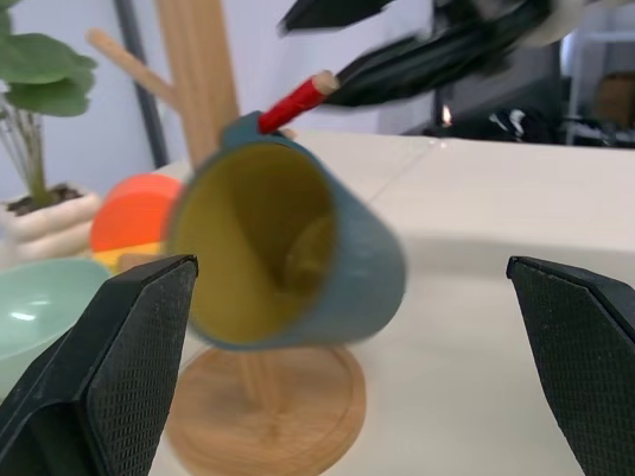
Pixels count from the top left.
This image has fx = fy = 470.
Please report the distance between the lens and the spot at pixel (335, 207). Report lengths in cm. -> about 17.6cm
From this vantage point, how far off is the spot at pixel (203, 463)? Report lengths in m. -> about 0.265m
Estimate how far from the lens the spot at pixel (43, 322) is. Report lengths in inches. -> about 15.7in
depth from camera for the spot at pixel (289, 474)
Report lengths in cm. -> about 25.4cm
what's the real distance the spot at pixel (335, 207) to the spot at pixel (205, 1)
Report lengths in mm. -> about 107mm
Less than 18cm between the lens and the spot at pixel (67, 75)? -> nope
